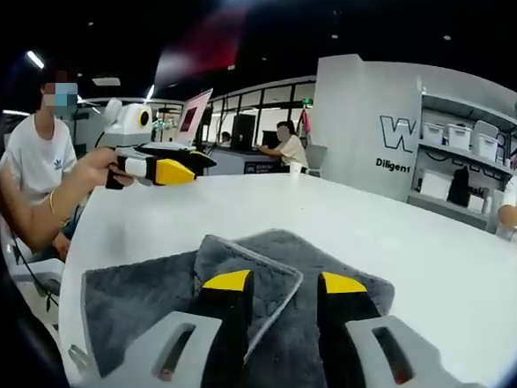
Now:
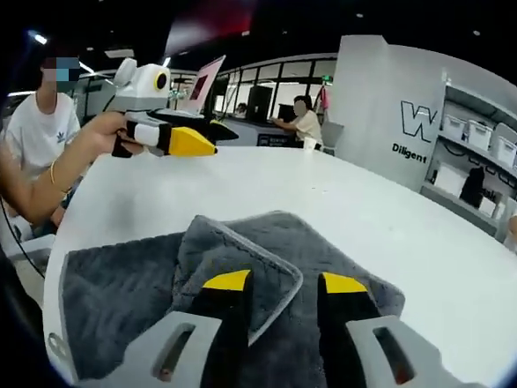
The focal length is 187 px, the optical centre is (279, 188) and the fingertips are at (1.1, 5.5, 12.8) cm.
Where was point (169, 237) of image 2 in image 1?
[183, 255]
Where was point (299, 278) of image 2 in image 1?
[299, 277]
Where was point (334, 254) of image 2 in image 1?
[327, 260]
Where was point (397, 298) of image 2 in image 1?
[386, 288]
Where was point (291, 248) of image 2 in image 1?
[288, 258]
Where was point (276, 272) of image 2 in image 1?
[280, 274]
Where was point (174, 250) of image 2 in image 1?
[190, 265]
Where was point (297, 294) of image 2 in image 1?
[296, 294]
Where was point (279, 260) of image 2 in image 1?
[281, 265]
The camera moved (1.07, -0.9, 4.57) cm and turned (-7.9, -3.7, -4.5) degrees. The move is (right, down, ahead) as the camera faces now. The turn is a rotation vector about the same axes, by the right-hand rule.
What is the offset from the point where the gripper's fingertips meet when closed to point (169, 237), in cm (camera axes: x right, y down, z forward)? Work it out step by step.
In image 1: (183, 255)
Lens distortion: large, but it has little effect on this depth
Corrected for the turn = (183, 255) rotated by (7.9, 3.7, 4.5) degrees = (197, 219)
Parallax in x = 197 - 169 = 28 px
Pixels from centre = 197 - 279 = -82 px
Depth = (focal length * move right - pixels from centre * move ahead) / parallax = (187 * 1.07 - (-82) * 4.57) / 28 = (200.09 - (-374.74)) / 28 = 574.83 / 28 = 20.5 cm
Right of the camera: about -14.2 cm
Down from the camera: about 6.3 cm
Offset = (right, down, depth) - fingertips = (-14.2, 6.3, 20.5) - (1.1, 5.5, 12.8) = (-15.3, 0.8, 7.7) cm
Between the fingers? no
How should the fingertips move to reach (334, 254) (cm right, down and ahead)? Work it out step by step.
In image 1: (327, 260)
Lens distortion: small
Corrected for the turn = (327, 260) rotated by (7.9, 3.7, 4.5) degrees = (333, 237)
Parallax in y = 237 - 254 = -17 px
Pixels from centre = 237 - 188 = 49 px
Depth = (focal length * move down - pixels from centre * move ahead) / parallax = (187 * (-0.9) - 49 * 4.57) / (-17) = (-168.3 - 223.93) / (-17) = -392.23 / (-17) = 23.1 cm
Right of the camera: about 7.3 cm
Down from the camera: about 8.8 cm
Offset = (right, down, depth) - fingertips = (7.3, 8.8, 23.1) - (1.1, 5.5, 12.8) = (6.2, 3.3, 10.3) cm
Between the fingers? no
